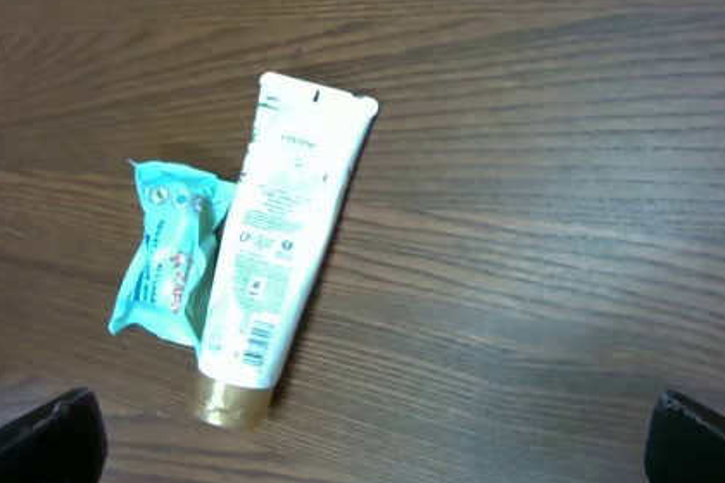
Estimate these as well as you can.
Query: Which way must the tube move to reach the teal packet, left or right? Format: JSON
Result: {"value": "left"}
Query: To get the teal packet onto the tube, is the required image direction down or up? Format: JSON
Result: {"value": "up"}
